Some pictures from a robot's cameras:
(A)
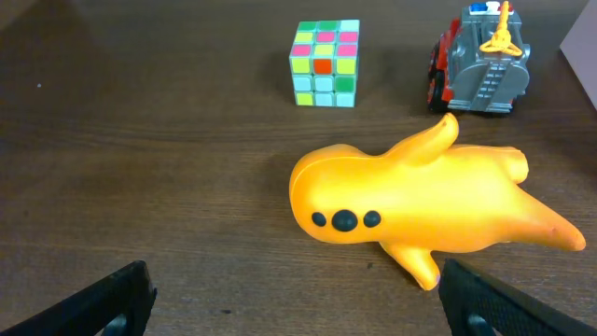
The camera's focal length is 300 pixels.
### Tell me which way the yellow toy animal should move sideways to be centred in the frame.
left

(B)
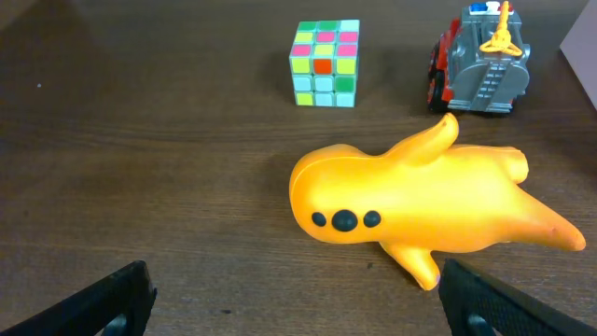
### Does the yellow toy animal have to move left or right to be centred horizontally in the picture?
left

